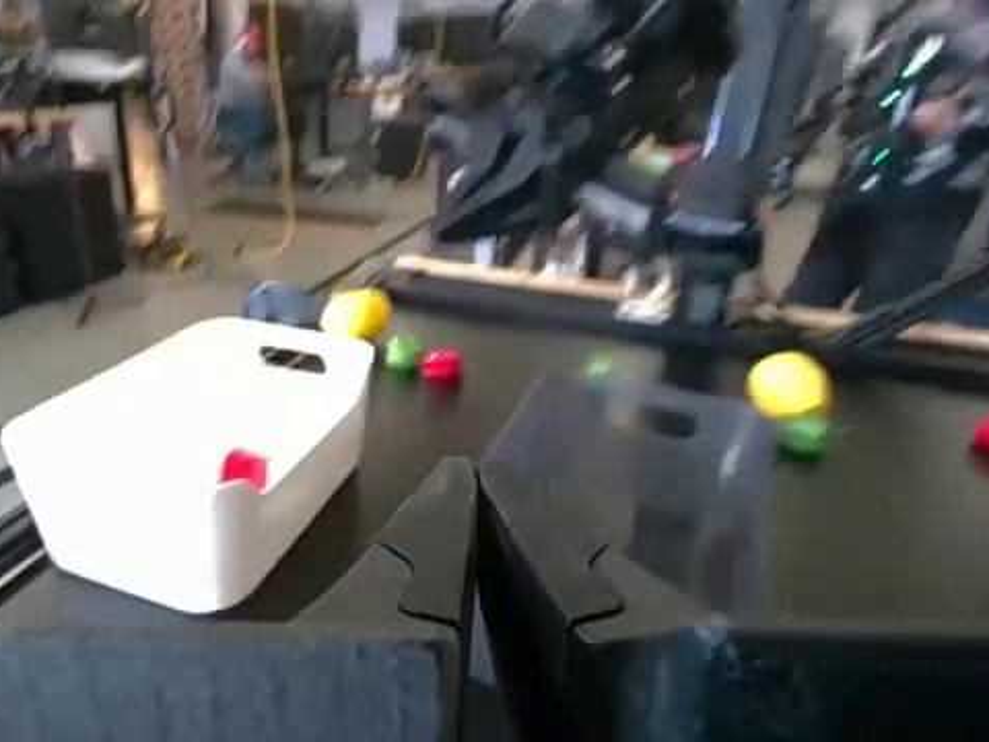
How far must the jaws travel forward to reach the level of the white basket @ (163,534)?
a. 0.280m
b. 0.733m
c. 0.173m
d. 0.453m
c.
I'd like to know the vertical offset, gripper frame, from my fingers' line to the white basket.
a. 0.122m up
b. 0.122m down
b.
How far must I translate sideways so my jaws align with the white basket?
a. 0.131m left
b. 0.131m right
a.
